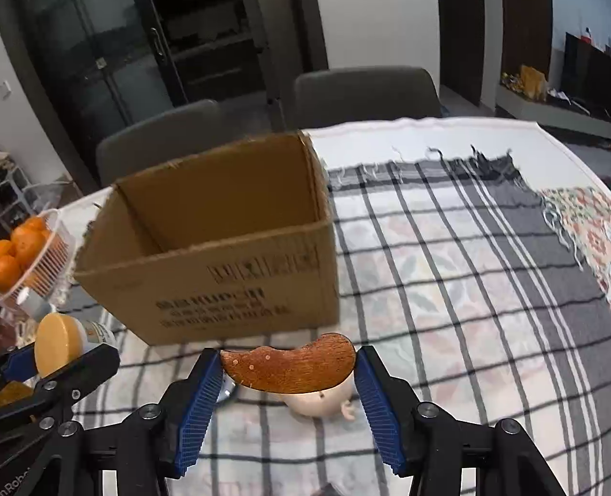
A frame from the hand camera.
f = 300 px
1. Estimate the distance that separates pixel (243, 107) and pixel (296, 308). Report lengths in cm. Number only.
301.8
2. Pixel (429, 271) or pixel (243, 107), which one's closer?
pixel (429, 271)
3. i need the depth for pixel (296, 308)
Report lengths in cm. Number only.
26.5
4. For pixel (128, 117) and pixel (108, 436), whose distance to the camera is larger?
pixel (128, 117)
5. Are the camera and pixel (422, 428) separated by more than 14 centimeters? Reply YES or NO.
NO
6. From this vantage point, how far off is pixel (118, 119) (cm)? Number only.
130.5
